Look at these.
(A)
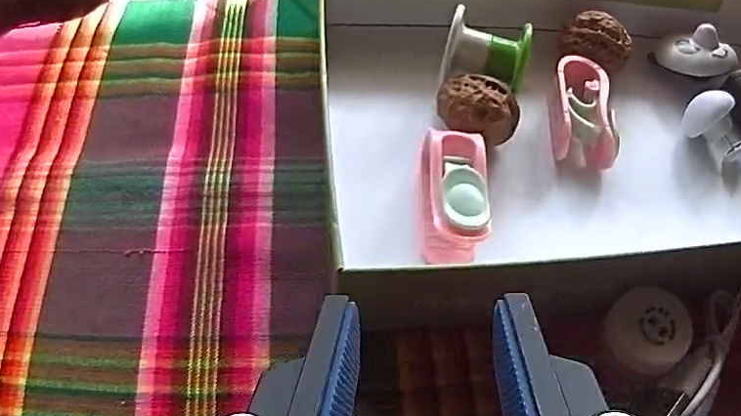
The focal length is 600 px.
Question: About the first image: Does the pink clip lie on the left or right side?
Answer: right

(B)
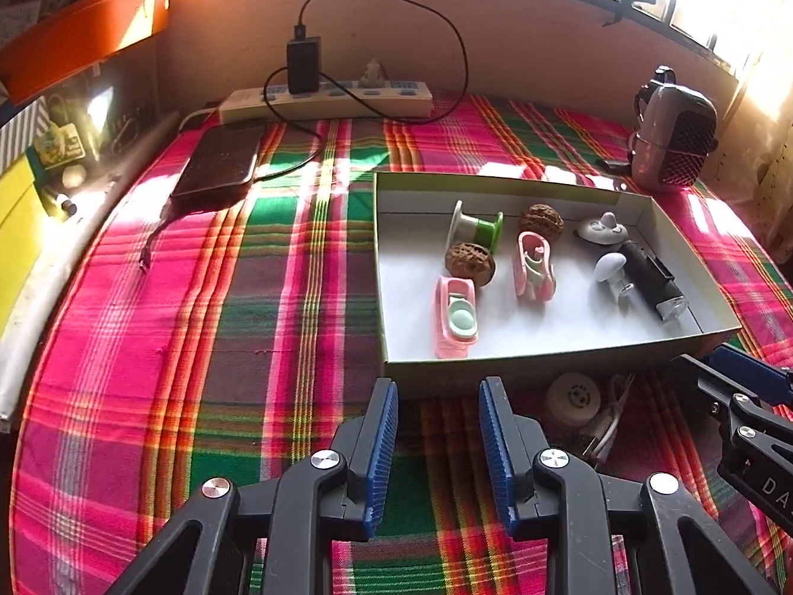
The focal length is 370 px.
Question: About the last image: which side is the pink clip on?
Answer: right

